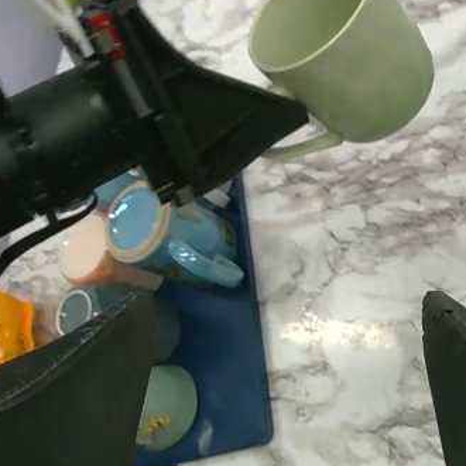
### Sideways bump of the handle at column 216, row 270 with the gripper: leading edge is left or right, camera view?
left

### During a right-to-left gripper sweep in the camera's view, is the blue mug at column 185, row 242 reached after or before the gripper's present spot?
after

